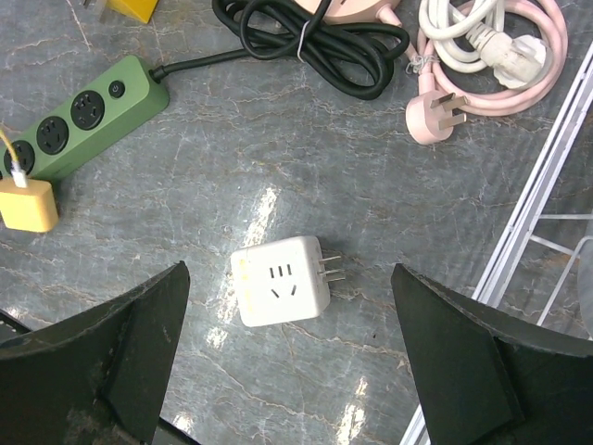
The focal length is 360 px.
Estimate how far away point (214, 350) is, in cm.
32.2
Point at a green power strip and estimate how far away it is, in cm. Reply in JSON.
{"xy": [122, 97], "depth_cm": 32.1}
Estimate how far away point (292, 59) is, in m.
0.313
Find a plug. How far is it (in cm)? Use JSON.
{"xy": [281, 277], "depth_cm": 24.9}
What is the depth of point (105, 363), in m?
0.084
